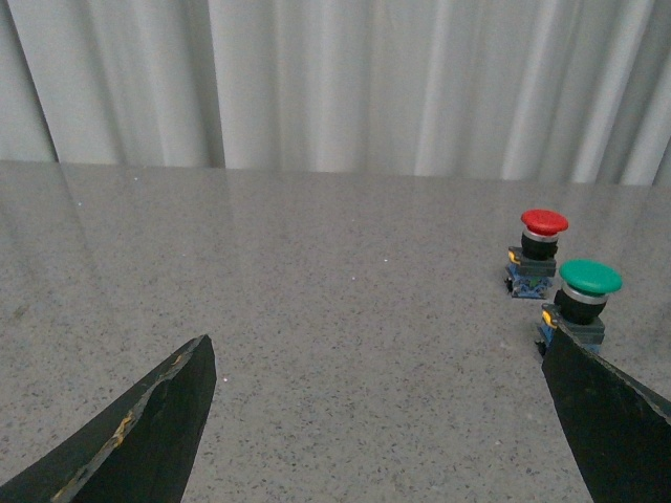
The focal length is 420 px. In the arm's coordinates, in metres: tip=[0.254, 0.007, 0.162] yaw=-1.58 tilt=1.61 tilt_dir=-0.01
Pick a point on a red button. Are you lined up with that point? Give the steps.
Red button: pixel (543, 222)
Where the gripper would land if lowered straight down: below the picture
Error right in the picture: about 0.169 m
Error up in the picture: about 0.246 m
Picture right, in the arm's axes = (cos(yaw), sin(yaw)) = (cos(-1.58), sin(-1.58)) = (-0.009, -1.000)
Picture up, in the arm's axes = (-sin(yaw), cos(yaw)) = (1.000, -0.009)
Move = error right * picture right + error up * picture up = 0.169 * (-0.009, -1.000) + 0.246 * (1.000, -0.009) = (0.244, -0.171) m
Goal = tip + move = (0.254, 0.007) + (0.244, -0.171) = (0.498, -0.164) m
Length of the move = sqrt(0.244^2 + (-0.171)^2) = 0.298 m
Lined up (within 0.02 m)? 0.298 >= 0.02, so no
